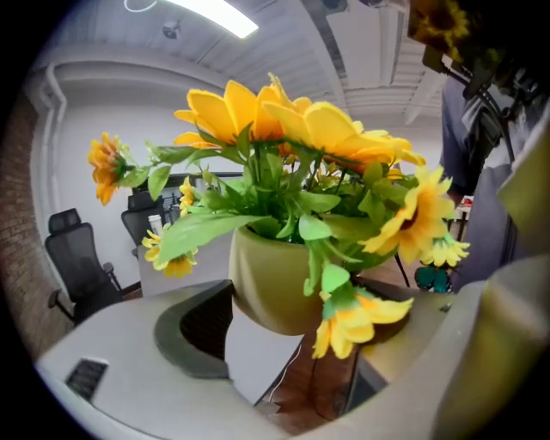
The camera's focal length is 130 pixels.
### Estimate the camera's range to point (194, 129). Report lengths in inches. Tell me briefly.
From the lens, point (194, 129) is about 60.1 in away.

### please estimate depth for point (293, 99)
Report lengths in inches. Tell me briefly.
The depth of point (293, 99) is 91.4 in.

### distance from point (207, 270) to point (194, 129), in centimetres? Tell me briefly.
The distance from point (207, 270) to point (194, 129) is 214.0 cm.

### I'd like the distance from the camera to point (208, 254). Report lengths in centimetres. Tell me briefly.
From where the picture was taken, point (208, 254) is about 59.0 cm away.

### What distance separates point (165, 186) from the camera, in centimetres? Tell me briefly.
From where the picture was taken, point (165, 186) is about 149.4 cm away.

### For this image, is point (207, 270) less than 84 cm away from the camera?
yep

